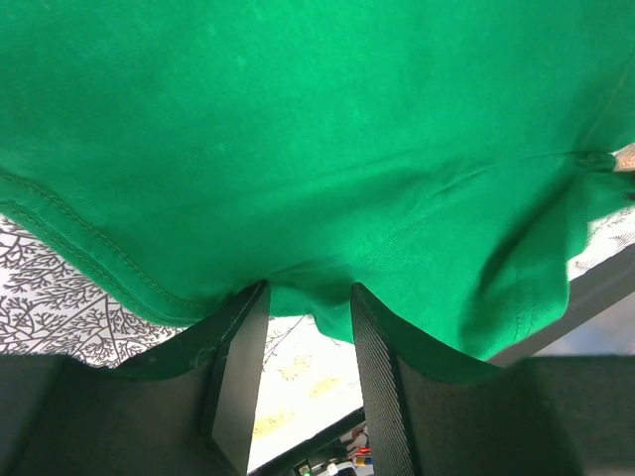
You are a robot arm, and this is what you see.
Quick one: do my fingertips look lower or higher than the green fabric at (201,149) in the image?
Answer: lower
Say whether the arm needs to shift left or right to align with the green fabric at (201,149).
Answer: left
